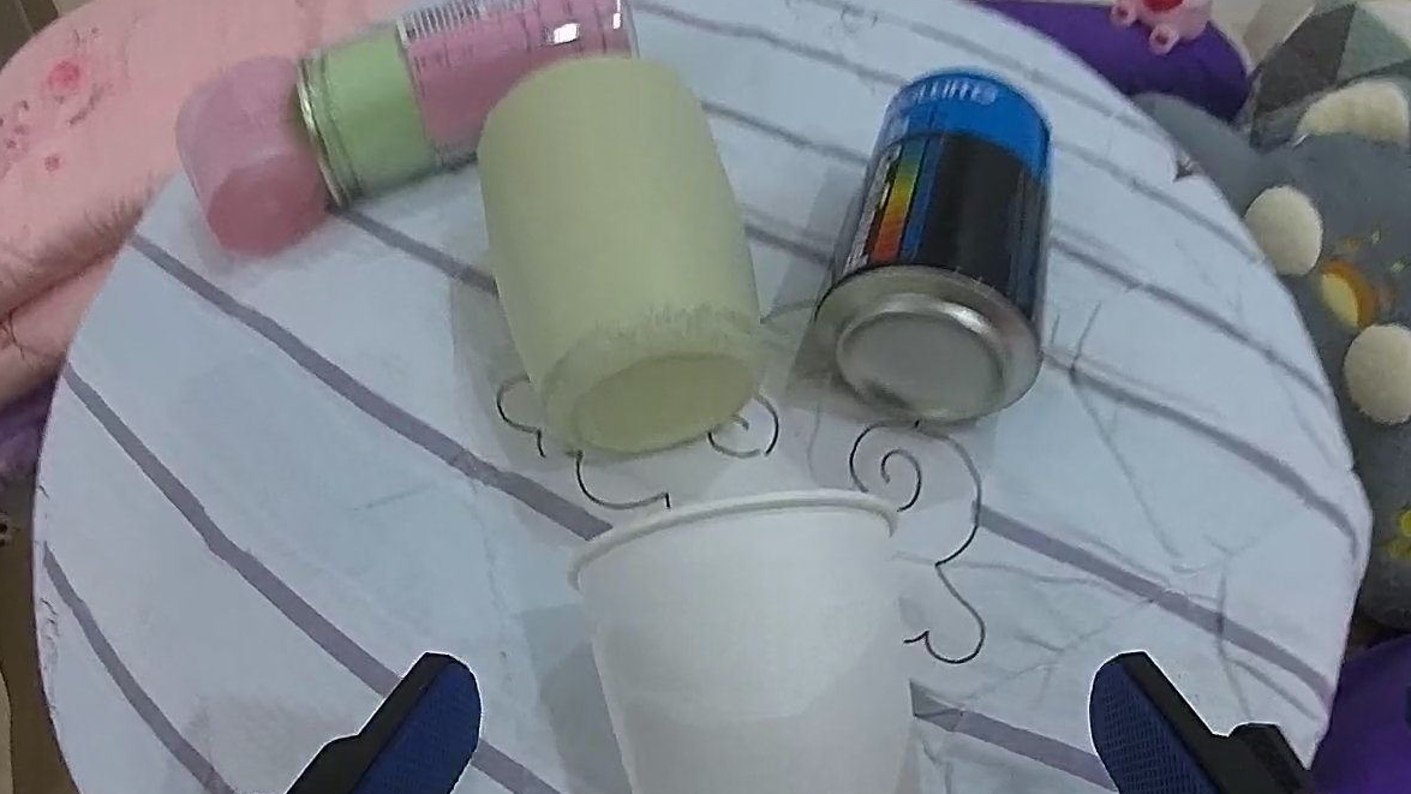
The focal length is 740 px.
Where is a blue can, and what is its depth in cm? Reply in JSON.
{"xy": [942, 246], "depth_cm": 18.1}
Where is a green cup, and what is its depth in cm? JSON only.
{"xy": [617, 258], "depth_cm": 17.2}
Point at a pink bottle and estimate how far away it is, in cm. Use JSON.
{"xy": [461, 66], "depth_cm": 22.6}
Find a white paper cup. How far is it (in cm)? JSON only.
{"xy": [761, 739], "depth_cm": 11.9}
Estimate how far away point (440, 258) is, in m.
0.243
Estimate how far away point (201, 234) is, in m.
0.244
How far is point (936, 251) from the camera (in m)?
0.180
